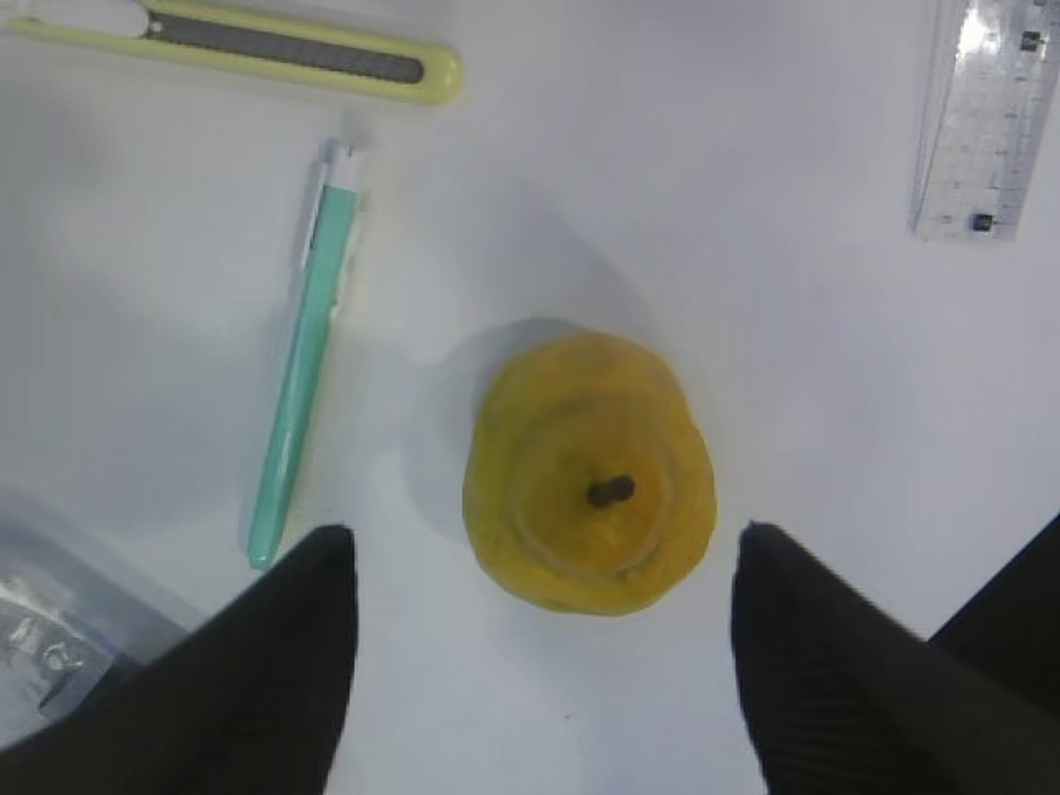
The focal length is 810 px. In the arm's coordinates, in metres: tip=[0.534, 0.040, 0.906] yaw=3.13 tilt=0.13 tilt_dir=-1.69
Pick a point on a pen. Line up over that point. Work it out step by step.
Pen: pixel (340, 186)
Spot straight below the gripper: (539, 459)
Offset right in the image ≈ -0.052 m
Offset up in the image ≈ 0.056 m
Image right, in the arm's axes = (cos(yaw), sin(yaw)) = (cos(3.13), sin(3.13)) = (-1.000, 0.012)
Image up, in the arm's axes = (-sin(yaw), cos(yaw)) = (-0.012, -1.000)
Move = offset right × image right + offset up × image up = -0.052 × (-1.000, 0.012) + 0.056 × (-0.012, -1.000) = (0.051, -0.057) m
New position = tip + move = (0.534, 0.040) + (0.051, -0.057) = (0.585, -0.017) m
Distance to move = √(0.051² + (-0.057)²) = 0.076 m
Lined up already (within 0.02 m)? 0.076 ≥ 0.02, so no
